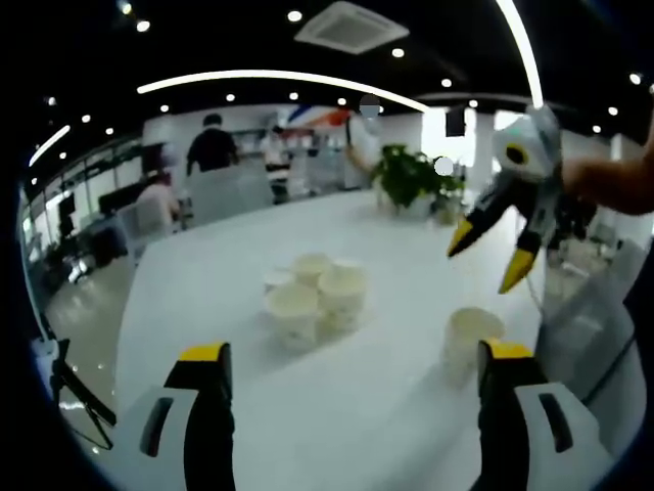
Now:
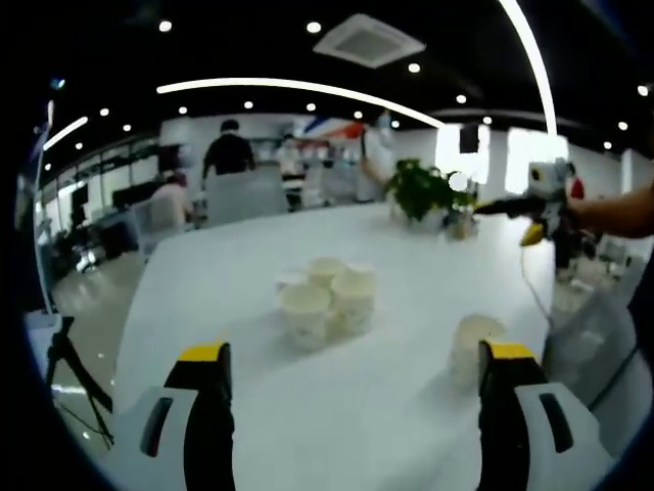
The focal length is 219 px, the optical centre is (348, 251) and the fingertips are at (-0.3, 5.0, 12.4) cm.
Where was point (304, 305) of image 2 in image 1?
[292, 308]
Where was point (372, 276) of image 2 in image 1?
[360, 272]
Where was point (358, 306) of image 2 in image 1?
[347, 303]
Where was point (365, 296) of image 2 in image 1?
[353, 293]
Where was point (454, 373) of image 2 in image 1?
[446, 369]
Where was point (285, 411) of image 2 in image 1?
[282, 415]
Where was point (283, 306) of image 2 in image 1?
[271, 310]
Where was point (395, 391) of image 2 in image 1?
[388, 389]
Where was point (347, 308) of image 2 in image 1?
[337, 306]
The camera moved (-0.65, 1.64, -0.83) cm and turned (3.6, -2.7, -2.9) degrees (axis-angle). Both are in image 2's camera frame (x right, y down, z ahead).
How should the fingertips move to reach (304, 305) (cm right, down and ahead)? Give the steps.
Match in image 1: (292, 308)
Lens distortion: small
Without the rotation = (292, 308) rotated by (-3.6, 2.7, 2.9) degrees = (299, 320)
Disparity in y = 320 - 305 = 15 px
Pixels from centre = 320 - 251 = 69 px
Depth = (focal length * move down - pixels from centre * move ahead) / disparity = (219 * 1.64 - 69 * (-0.83)) / 15 = (359.16 - (-57.27)) / 15 = 416.43 / 15 = 27.8 cm
Right of the camera ~ -5.7 cm
Down from the camera ~ 7.1 cm
Offset = (right, down, depth) - fingertips = (-5.7, 7.1, 27.8) - (-0.3, 5.0, 12.4) = (-5.4, 2.1, 15.4) cm
Would the fingertips close on that exact spot? no
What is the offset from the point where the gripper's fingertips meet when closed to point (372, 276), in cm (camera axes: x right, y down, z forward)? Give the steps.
Match in image 1: (360, 272)
Lens distortion: small
Without the rotation = (360, 272) rotated by (-3.6, 2.7, 2.9) degrees = (369, 287)
Disparity in y = 287 - 276 = 11 px
Pixels from centre = 287 - 251 = 36 px
Depth = (focal length * move down - pixels from centre * move ahead) / disparity = (219 * 1.64 - 36 * (-0.83)) / 11 = (359.16 - (-29.88)) / 11 = 389.04 / 11 = 35.4 cm
Right of the camera = (x - centre x) * depth / focal length = (372 - 348) * 35.4 / 219 = 3.9 cm
Down from the camera = (y - centre y) * depth / focal length = (276 - 251) * 35.4 / 219 = 4.0 cm
Offset = (right, down, depth) - fingertips = (3.9, 4.0, 35.4) - (-0.3, 5.0, 12.4) = (4.2, -1.0, 23.0) cm
Would the fingertips close on that exact spot? no
